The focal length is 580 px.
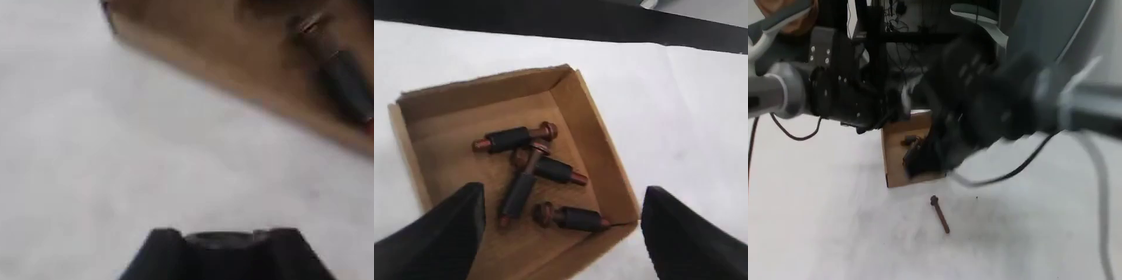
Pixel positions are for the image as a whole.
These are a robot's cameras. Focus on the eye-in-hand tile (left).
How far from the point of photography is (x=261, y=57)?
265 millimetres

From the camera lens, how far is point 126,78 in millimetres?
265

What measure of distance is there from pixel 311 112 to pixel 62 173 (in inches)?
4.36

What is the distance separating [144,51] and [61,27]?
0.130ft

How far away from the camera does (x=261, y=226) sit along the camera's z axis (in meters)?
0.254

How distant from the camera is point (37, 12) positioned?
0.888 ft

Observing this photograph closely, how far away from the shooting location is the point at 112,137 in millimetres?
261

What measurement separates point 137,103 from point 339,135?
9.1cm

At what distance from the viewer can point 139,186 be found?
25.7 centimetres

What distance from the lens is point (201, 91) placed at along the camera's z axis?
0.868 ft

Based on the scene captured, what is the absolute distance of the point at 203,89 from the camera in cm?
26.5

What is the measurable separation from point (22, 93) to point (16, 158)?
29mm

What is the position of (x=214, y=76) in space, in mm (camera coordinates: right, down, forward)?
(12, -27, 250)

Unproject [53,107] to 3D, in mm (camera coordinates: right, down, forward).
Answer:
(-60, -15, 263)
